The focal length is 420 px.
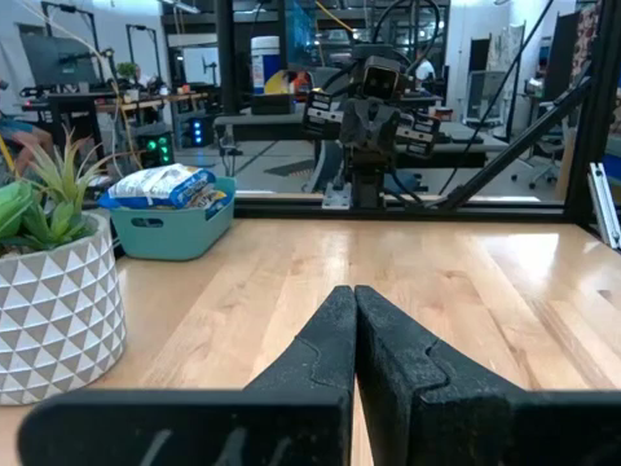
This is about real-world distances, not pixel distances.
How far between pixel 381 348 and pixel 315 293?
0.43 metres

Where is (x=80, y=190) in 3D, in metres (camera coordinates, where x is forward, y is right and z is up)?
(0.369, -0.202, 0.037)

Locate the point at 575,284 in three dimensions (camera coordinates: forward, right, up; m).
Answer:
(0.506, 0.324, -0.063)

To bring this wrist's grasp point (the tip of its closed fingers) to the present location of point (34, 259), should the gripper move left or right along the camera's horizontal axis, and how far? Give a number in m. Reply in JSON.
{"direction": "left", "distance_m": 0.208}

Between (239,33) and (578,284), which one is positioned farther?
(239,33)

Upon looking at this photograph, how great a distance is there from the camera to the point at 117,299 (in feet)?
1.22

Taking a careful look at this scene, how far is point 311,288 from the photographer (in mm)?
512

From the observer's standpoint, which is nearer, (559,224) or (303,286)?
(303,286)

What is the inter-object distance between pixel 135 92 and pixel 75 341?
4843 mm

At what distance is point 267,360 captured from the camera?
38.1 cm

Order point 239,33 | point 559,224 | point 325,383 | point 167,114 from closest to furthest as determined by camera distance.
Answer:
1. point 325,383
2. point 559,224
3. point 239,33
4. point 167,114

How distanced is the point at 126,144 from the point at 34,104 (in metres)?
0.96

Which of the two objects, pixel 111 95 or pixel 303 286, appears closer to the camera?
pixel 303 286

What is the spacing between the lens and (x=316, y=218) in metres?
0.76

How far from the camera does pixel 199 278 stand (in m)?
0.54

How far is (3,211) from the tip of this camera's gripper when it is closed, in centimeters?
30.6

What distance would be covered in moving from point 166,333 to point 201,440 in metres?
0.42

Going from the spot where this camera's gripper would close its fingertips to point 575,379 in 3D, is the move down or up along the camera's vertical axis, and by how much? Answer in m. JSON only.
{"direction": "down", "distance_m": 0.103}

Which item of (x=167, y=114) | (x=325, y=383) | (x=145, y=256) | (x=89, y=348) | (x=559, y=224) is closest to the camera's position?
(x=325, y=383)

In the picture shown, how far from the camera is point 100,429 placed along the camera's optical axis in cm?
3.6

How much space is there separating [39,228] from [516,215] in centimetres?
70.5

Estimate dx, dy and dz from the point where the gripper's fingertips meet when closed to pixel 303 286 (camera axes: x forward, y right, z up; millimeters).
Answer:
(407, -20, -46)

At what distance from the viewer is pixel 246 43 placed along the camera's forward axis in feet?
3.94

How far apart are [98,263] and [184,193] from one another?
0.825 ft

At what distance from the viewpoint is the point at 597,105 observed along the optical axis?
641 millimetres

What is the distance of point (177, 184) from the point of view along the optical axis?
22.65 inches

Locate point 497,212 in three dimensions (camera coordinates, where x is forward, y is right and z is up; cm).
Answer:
(73.4, 32.9, 3.5)
